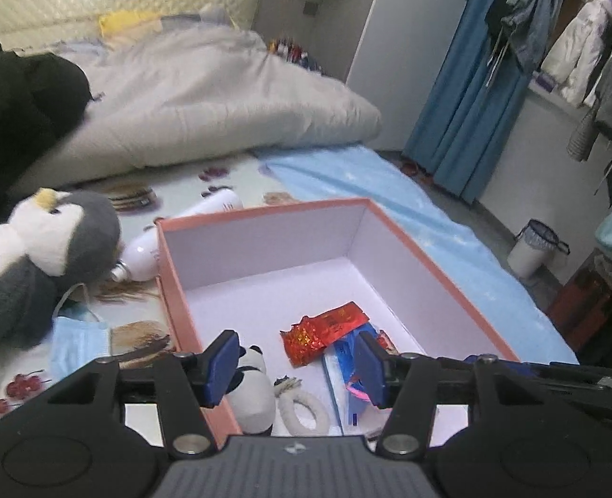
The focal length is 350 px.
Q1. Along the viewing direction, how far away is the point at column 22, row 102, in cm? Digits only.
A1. 34.9

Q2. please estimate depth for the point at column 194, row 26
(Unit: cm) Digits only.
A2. 110.6

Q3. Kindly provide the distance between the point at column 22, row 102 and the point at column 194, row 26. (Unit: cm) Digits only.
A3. 98.7

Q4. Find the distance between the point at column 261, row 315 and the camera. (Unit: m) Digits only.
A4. 0.458

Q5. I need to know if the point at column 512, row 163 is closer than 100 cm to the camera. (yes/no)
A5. no

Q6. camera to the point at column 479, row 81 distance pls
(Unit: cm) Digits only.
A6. 183.6

